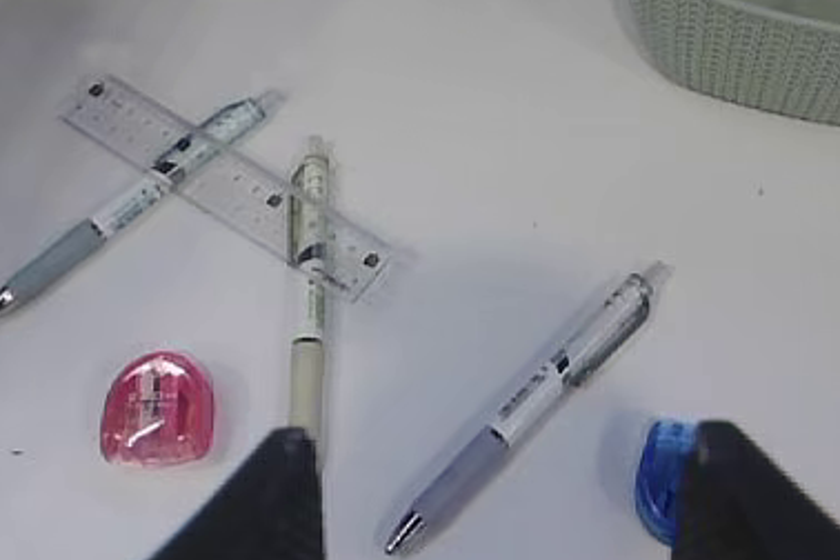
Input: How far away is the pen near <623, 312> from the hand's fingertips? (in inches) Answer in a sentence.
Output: I estimate 11.7 inches.
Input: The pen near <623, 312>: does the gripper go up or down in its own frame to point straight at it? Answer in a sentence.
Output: Shift down.
